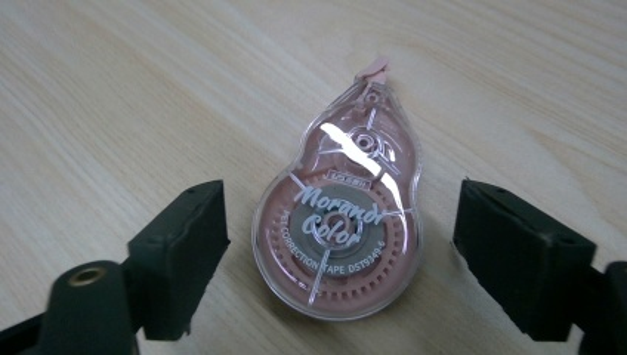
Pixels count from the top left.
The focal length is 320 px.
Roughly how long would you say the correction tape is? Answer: It measures roughly 70 mm.
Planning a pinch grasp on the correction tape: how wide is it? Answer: Somewhere near 47 mm.
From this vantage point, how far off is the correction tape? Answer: I'd say 92 mm.
